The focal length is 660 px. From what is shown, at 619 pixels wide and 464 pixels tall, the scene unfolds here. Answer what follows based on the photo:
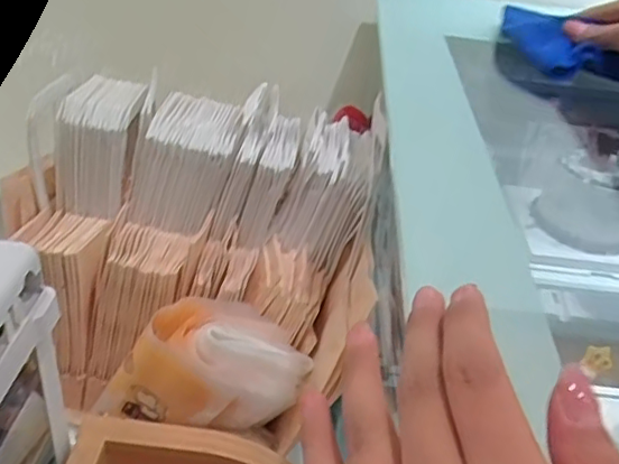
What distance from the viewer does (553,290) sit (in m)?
0.973

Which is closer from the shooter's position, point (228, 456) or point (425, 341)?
point (425, 341)

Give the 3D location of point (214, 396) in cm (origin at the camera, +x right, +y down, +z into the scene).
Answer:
(-6.6, 11.4, 45.5)

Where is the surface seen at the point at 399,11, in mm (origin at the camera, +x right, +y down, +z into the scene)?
(97, -236, 703)

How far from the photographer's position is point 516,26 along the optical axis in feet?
1.792

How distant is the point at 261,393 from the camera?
460 millimetres

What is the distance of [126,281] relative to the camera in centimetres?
50.6

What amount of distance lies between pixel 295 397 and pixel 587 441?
31.9cm

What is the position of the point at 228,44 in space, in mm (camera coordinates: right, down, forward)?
(-126, -292, 1020)

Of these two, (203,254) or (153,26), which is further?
(153,26)

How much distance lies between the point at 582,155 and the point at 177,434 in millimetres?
880

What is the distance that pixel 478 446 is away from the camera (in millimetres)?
167

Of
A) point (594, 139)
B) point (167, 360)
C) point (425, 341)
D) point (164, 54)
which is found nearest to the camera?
point (425, 341)

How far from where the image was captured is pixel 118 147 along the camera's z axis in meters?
0.516

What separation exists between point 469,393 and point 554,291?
86.2 cm

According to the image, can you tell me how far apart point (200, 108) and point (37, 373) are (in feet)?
0.905

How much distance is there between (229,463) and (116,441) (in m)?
0.066

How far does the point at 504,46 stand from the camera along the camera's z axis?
0.557 m

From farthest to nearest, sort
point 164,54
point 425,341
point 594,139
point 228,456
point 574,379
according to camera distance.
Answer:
point 164,54 → point 594,139 → point 228,456 → point 425,341 → point 574,379

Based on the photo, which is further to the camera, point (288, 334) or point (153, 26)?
point (153, 26)

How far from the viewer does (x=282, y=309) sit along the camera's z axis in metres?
0.508

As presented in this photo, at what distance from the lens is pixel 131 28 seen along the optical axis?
1103 mm

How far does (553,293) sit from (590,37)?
21.66 inches
